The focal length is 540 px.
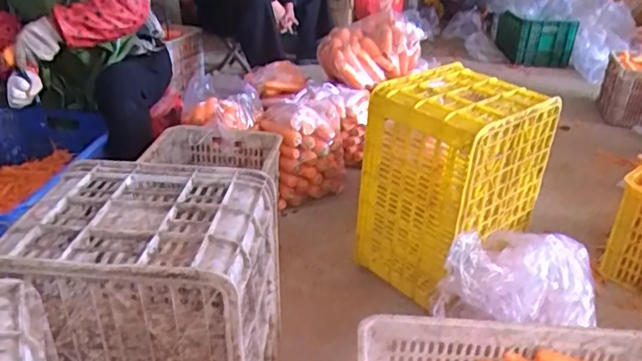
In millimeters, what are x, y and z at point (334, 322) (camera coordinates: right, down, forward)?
(32, 338, 1280)

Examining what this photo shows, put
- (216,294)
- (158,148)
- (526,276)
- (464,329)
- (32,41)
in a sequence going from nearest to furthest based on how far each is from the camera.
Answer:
1. (216,294)
2. (464,329)
3. (526,276)
4. (158,148)
5. (32,41)

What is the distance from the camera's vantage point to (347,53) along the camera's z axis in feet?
6.304

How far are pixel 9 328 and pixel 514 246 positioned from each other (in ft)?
3.279

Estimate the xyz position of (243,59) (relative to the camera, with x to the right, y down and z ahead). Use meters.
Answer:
(-0.383, -0.598, 2.660)

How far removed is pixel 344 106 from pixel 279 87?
27.4 cm

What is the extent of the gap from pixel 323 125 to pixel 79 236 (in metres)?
1.066

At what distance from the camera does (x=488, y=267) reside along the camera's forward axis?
1.139 meters

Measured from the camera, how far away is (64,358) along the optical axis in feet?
2.398

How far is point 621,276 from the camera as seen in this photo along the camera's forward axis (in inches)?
57.94

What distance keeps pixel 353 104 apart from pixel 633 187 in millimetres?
923

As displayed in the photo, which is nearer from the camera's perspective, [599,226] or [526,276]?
[526,276]

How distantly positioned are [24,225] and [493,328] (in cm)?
75.9

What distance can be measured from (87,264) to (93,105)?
45.63 inches

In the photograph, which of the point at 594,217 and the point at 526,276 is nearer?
the point at 526,276

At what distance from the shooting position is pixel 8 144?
1.769 m

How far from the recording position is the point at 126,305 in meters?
0.683

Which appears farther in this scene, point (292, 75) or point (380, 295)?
point (292, 75)

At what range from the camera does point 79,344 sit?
719 millimetres

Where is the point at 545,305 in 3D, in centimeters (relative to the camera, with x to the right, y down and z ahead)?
(46.9, 26.0, 112.0)

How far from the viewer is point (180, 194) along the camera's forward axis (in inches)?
31.63

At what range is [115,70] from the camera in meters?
1.545

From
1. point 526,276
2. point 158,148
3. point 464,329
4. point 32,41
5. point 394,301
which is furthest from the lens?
point 32,41
